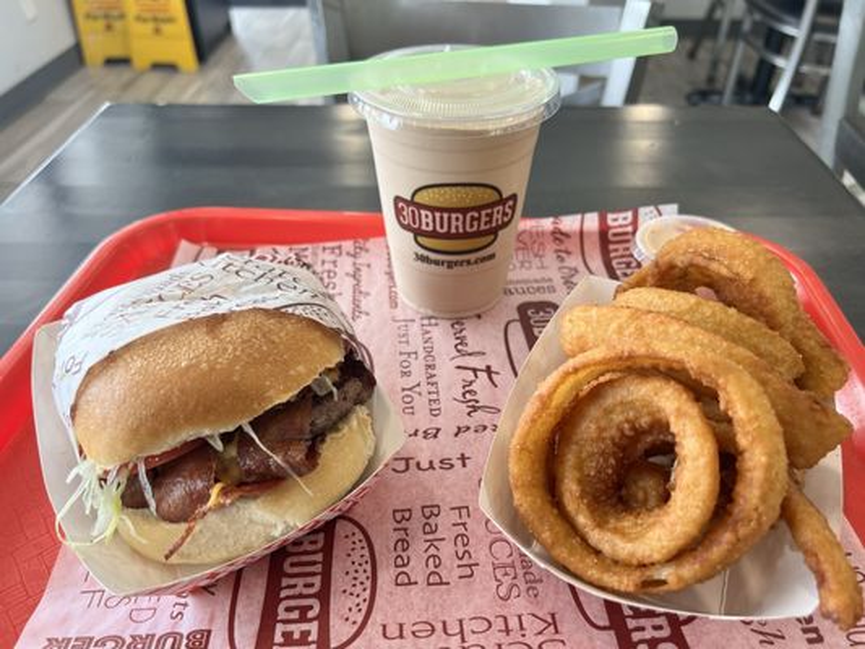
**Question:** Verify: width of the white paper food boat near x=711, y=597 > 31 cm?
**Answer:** no

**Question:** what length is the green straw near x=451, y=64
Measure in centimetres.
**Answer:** 17.8 cm

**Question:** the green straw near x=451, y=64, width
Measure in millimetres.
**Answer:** 12 mm

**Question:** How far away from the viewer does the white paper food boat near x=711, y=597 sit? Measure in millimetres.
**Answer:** 346 mm

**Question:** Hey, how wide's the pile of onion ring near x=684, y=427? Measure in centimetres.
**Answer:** 13.2 cm

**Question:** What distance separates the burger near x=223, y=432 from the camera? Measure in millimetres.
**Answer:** 360 mm

